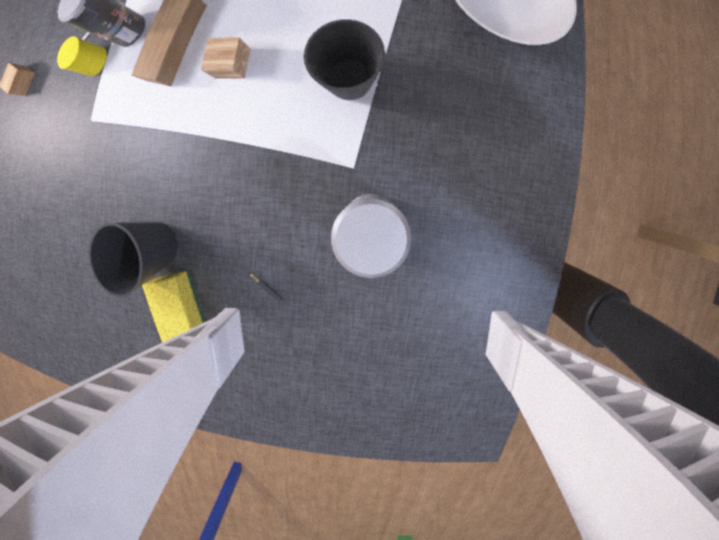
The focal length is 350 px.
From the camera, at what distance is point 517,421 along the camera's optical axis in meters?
1.305

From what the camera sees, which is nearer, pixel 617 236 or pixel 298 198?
pixel 298 198

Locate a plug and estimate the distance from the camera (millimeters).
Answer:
[267,288], 417 millimeters

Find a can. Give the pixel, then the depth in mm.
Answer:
(371, 236), 281 mm

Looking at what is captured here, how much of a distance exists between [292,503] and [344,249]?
5.684 feet

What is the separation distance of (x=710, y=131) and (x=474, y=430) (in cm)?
177.9

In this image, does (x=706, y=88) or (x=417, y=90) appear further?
(x=706, y=88)

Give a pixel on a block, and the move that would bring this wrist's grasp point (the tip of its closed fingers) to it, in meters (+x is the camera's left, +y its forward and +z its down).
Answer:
(226,57), offset (0.149, 0.189, -0.258)

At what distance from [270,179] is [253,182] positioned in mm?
21

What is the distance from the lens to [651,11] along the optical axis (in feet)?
2.699

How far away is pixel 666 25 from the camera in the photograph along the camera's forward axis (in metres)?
0.828

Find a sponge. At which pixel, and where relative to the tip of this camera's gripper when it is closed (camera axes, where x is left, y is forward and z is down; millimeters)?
(173, 304), offset (236, 267, 19)

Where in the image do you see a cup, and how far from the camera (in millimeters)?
[345,57], 342 millimeters

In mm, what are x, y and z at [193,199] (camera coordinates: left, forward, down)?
(209, 399, -88)

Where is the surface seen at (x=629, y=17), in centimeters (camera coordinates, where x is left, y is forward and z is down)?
(-111.4, 84.9, -104.0)

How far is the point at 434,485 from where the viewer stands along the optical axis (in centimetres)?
141.3

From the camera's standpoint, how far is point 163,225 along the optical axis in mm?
396

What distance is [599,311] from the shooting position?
390mm

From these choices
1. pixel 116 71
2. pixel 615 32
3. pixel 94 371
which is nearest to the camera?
pixel 116 71

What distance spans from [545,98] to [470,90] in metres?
0.101

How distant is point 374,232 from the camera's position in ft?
0.918

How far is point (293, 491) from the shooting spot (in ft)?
4.765
